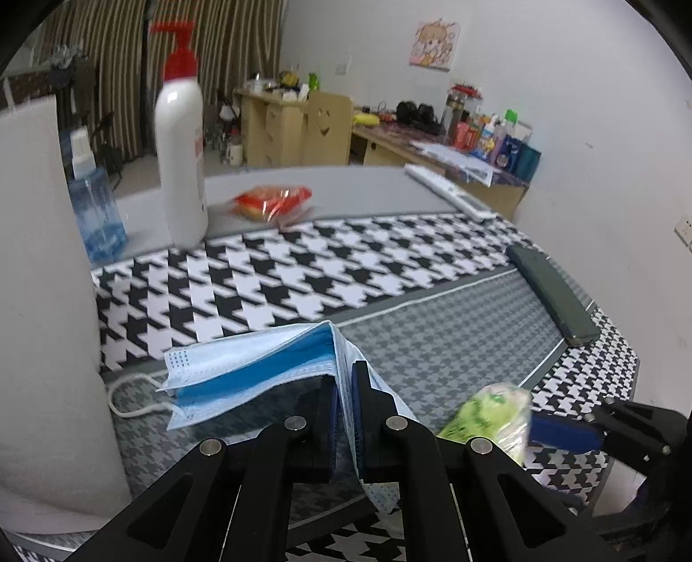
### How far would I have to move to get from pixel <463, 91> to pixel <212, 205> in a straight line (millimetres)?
1176 millimetres

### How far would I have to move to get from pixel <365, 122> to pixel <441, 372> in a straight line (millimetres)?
937 millimetres

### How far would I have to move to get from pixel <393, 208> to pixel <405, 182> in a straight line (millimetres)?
119 millimetres

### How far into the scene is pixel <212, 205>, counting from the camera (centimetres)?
27.7 centimetres

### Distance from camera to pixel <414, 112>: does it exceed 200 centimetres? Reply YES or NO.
NO

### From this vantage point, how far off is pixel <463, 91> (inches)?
35.6 inches

